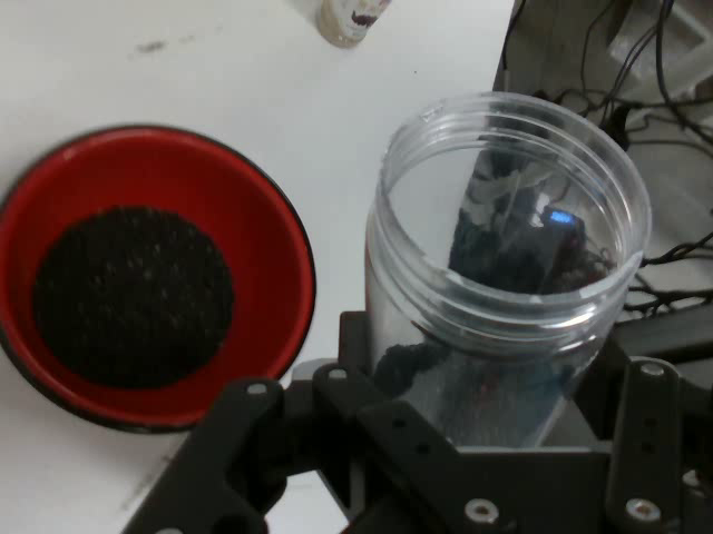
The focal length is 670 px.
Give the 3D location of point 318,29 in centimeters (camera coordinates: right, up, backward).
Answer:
(-2.8, 17.2, -48.9)

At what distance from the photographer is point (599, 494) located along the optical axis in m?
0.11

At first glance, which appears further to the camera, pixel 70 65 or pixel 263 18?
pixel 263 18

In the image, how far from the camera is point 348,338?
17.4cm

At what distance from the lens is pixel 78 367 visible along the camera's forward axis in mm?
334

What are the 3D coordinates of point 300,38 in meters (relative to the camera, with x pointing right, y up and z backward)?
(-0.040, 0.162, -0.480)

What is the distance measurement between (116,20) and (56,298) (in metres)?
0.19

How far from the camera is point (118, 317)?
1.134 feet

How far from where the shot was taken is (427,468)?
0.336 feet

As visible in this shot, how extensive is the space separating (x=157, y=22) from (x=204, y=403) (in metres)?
0.25

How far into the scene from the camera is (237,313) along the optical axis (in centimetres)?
38.4

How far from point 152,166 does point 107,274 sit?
0.06 m

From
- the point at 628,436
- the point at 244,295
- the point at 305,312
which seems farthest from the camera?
the point at 244,295

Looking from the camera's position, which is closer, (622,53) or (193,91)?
(193,91)

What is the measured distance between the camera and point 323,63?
1.585ft

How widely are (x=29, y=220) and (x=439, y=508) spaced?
28.9 cm

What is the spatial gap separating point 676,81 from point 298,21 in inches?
23.23

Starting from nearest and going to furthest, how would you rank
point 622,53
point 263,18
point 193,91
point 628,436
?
point 628,436 < point 193,91 < point 263,18 < point 622,53

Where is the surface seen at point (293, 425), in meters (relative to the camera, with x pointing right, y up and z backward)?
(-0.013, -0.032, -0.137)

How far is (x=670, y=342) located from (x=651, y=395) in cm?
51.7

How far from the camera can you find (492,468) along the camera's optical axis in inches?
4.45

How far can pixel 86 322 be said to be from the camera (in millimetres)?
339
